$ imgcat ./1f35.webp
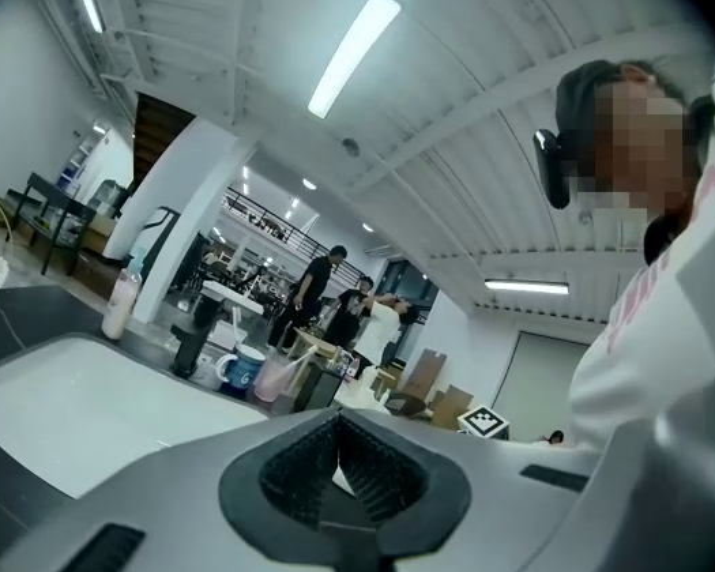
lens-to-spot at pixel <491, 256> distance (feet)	8.9
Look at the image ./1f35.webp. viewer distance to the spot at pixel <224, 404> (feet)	1.0
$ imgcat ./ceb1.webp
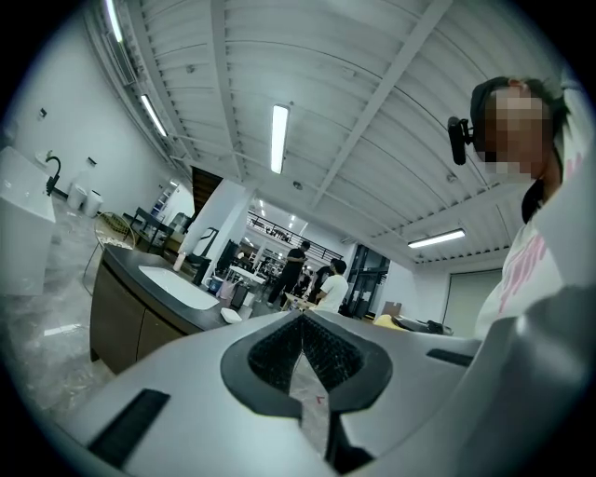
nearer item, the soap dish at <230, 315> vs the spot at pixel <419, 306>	soap dish at <230, 315>
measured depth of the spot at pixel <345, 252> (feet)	16.4
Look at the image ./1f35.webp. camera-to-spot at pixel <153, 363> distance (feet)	0.9
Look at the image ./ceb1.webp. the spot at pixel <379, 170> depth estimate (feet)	5.7
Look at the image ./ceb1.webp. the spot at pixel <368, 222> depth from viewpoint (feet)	9.9
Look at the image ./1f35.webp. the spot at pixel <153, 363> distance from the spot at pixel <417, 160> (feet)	8.1
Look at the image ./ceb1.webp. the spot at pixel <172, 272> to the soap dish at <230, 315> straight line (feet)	1.7
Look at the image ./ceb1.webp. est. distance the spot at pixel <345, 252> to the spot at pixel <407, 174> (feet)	12.2
